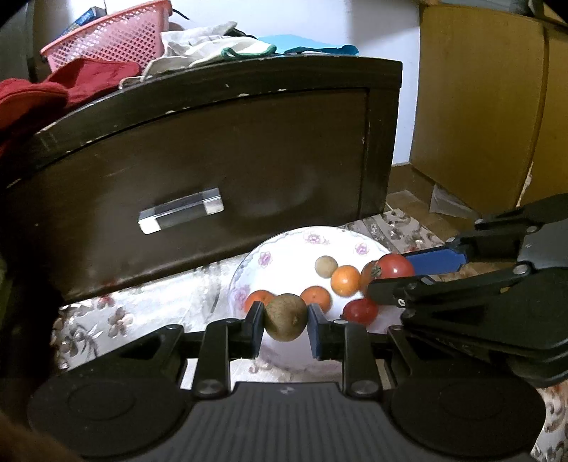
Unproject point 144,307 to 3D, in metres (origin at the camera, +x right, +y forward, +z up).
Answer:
(-0.170, 0.280, -0.074)

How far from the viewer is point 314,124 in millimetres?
257

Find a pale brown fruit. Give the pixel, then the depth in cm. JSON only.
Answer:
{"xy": [326, 266], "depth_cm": 28.1}

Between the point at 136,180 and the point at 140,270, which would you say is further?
the point at 140,270

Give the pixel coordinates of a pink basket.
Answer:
(114, 33)

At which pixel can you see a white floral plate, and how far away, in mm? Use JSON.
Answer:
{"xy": [284, 244], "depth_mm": 309}

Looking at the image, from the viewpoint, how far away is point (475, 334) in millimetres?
71

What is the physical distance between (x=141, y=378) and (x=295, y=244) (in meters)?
0.263

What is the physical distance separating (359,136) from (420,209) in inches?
26.48

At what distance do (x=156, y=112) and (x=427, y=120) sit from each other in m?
0.812

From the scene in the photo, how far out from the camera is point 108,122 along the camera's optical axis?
178mm

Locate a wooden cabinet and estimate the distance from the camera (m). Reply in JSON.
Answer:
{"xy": [479, 106], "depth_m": 0.485}

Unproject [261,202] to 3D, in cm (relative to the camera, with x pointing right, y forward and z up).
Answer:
(-2.7, 29.9, 5.0)

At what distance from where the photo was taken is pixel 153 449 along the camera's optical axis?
0.117 feet

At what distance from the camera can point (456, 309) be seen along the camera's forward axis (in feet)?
0.288

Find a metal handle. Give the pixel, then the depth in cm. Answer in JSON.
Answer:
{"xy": [181, 215], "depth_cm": 25.3}

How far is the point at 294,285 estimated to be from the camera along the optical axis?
0.287 metres

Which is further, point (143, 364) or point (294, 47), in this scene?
point (294, 47)

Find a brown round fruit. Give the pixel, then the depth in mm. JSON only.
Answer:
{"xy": [286, 317], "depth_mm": 133}

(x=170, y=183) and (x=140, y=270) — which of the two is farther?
(x=140, y=270)

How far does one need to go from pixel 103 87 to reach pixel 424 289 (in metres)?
0.392

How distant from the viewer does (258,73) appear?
201 millimetres

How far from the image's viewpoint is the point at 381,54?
57.7cm
